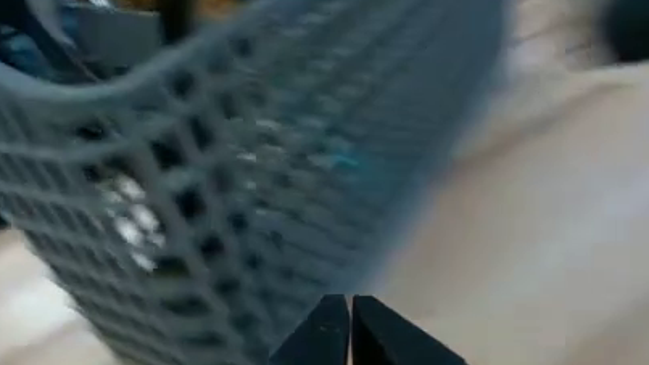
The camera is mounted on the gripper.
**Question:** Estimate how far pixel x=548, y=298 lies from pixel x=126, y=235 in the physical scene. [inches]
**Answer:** 6.4 inches

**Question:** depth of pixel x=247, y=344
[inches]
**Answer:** 6.5 inches

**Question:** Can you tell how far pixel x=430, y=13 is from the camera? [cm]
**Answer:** 25.7 centimetres

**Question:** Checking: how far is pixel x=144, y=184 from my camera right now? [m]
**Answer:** 0.129 metres

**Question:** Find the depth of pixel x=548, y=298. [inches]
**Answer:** 8.3 inches

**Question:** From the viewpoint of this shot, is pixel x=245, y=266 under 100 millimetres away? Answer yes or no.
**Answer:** no

